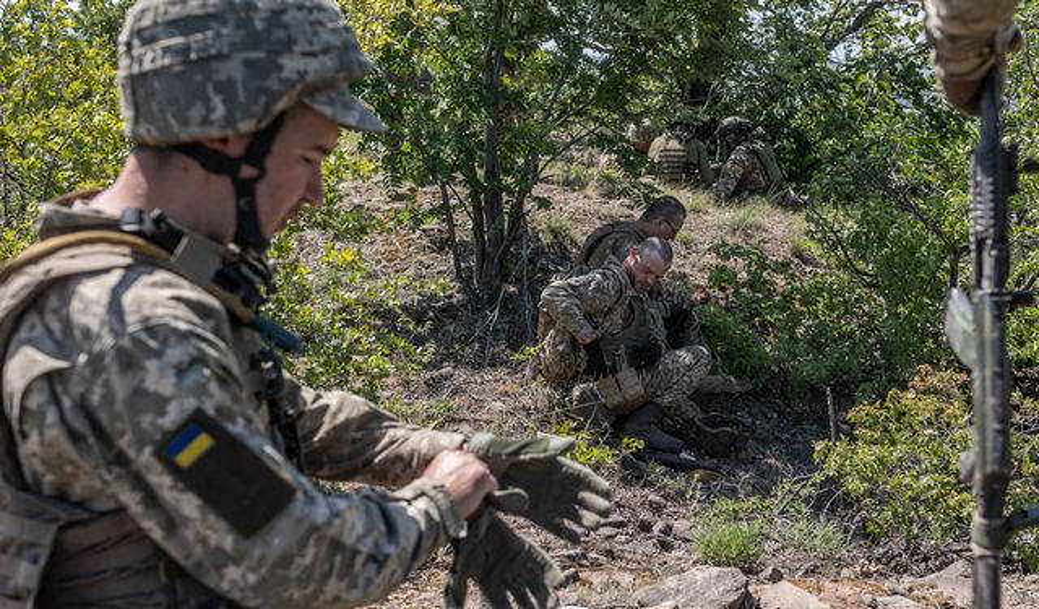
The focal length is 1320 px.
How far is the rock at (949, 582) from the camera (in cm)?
549.2
